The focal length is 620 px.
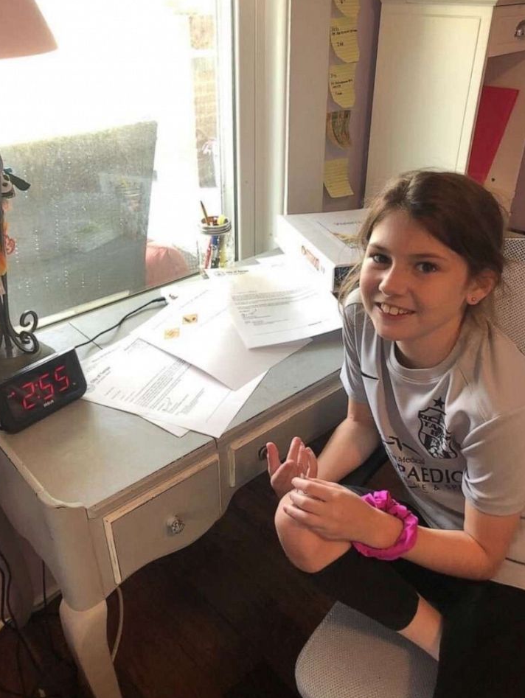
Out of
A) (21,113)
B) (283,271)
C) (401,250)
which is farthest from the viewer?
(283,271)

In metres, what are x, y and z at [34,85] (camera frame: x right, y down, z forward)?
(-0.40, -0.46, 1.09)

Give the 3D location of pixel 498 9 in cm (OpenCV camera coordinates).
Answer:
(43, -62, 114)

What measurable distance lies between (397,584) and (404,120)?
986mm

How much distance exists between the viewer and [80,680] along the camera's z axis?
4.07 ft

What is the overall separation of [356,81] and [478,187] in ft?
2.42

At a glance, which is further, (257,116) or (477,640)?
(257,116)

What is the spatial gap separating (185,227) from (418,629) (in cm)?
97

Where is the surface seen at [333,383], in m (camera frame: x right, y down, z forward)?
(0.12, 0.06, 1.08)

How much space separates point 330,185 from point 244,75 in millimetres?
318

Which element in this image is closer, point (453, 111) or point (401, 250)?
point (401, 250)

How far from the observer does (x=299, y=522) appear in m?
0.82

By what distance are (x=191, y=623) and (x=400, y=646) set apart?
646 mm

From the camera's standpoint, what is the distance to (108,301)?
1.32m

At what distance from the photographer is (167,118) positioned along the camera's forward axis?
130 cm

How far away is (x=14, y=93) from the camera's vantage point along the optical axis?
1.07 meters

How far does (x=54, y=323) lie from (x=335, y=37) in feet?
2.73

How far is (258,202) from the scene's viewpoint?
1454 millimetres

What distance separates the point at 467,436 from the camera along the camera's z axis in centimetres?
83

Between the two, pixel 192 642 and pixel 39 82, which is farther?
pixel 192 642

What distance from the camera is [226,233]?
135 centimetres

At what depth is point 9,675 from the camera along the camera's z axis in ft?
4.13

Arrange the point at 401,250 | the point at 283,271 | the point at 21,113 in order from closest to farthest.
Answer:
the point at 401,250 → the point at 21,113 → the point at 283,271
